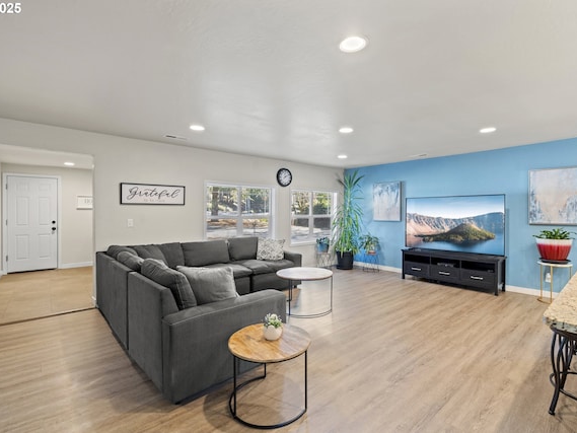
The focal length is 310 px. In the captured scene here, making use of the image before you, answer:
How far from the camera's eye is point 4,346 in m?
3.13

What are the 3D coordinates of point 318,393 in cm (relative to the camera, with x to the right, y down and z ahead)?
(22, 130, 225)

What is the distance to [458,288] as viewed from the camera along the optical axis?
5.25 m

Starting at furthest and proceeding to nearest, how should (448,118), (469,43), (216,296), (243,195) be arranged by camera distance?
1. (243,195)
2. (448,118)
3. (216,296)
4. (469,43)

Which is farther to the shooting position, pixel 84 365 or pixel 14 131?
pixel 14 131

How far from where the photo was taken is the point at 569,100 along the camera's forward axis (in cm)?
286

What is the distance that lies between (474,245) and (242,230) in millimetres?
4222

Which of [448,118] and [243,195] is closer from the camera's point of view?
[448,118]

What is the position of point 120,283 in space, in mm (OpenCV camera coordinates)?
(-1644, 656, 3083)

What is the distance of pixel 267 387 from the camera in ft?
7.69

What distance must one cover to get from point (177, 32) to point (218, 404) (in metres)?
2.42

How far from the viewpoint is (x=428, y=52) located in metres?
2.03

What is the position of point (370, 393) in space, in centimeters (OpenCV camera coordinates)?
(60, 130, 225)

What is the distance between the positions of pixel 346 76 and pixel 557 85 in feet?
5.92

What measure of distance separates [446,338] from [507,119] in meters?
2.55

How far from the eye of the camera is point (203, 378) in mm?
2223

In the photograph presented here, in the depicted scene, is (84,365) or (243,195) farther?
(243,195)

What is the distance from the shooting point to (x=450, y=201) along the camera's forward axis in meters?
5.64

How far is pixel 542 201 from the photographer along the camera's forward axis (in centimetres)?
461

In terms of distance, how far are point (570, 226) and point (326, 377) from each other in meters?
4.41

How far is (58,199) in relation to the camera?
7088mm

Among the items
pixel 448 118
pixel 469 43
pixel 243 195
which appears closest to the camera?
pixel 469 43

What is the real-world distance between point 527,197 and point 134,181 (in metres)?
6.07
